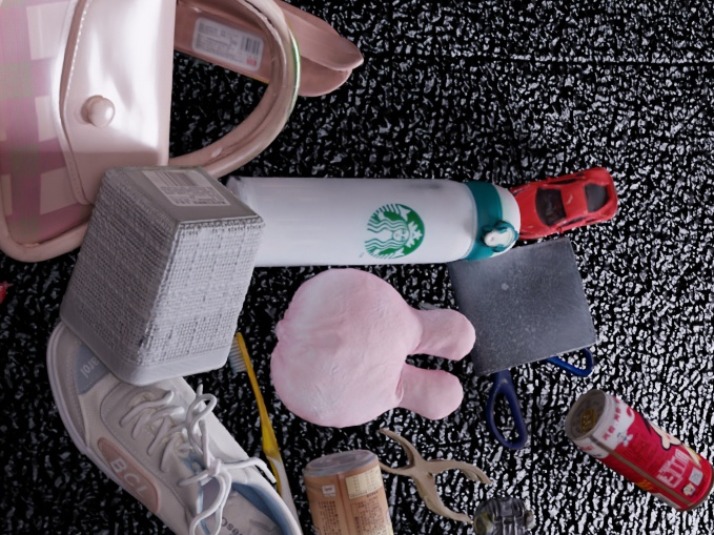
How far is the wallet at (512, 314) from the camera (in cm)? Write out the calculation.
Opposite edges: (457, 308), (580, 274)
Real size across the view ≈ 10.5 cm
Apparent size = √((580 - 457)² + (308 - 274)²) = 128 px
Focal length ≈ 960 px
Depth = focal length · real size / apparent size = 960 · 10.5 / 128 = 78.8 cm
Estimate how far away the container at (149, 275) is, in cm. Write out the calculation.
Opposite edges: (198, 167), (127, 382)
Real size across the view ≈ 14.7 cm
Apparent size = √((198 - 127)² + (382 - 167)²) = 226 px
Depth = focal length · real size / apparent size = 960 · 14.7 / 226 = 62.4 cm
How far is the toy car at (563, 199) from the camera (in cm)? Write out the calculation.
Opposite edges: (520, 214), (616, 191)
Real size across the view ≈ 8.4 cm
Apparent size = √((616 - 520)² + (214 - 191)²) = 99 px
Depth = focal length · real size / apparent size = 960 · 8.4 / 99 = 81.5 cm
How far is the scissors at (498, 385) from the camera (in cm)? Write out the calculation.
Opposite edges: (420, 306), (592, 355)
Real size across the view ≈ 15.0 cm
Apparent size = √((592 - 420)² + (355 - 306)²) = 179 px
Depth = focal length · real size / apparent size = 960 · 15.0 / 179 = 80.4 cm
